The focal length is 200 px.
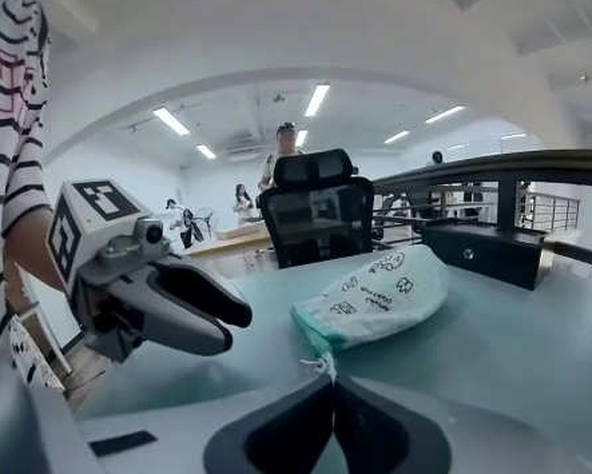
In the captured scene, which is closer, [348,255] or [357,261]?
[357,261]

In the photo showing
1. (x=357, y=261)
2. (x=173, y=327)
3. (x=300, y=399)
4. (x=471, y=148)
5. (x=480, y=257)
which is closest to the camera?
(x=300, y=399)

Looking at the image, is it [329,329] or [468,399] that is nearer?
[468,399]

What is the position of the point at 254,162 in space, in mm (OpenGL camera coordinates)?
(-1113, 1981, -5392)

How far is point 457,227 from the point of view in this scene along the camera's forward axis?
0.339m

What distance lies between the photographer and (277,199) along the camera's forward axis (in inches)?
37.08

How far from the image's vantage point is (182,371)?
0.621 ft

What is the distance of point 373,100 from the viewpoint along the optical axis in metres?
3.724

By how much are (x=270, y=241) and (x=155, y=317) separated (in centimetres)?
120.1

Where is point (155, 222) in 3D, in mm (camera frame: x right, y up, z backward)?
(-133, 18, -181)

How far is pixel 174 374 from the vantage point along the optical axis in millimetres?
186

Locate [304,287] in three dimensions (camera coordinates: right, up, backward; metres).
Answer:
(0.014, -0.093, -0.366)

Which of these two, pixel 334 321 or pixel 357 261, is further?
pixel 357 261

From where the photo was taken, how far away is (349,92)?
3551mm

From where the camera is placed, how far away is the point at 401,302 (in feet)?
0.586

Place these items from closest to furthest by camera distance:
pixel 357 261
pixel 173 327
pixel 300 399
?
1. pixel 300 399
2. pixel 173 327
3. pixel 357 261

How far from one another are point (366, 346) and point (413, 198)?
10.731 feet

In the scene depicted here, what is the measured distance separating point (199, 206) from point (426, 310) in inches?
239.87

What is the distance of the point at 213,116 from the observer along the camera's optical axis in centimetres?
398.3

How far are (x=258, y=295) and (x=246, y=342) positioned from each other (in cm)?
14.1

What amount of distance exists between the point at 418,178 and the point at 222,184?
17.890 ft

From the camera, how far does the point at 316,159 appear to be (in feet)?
3.057

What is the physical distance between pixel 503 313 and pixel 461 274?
0.130 meters
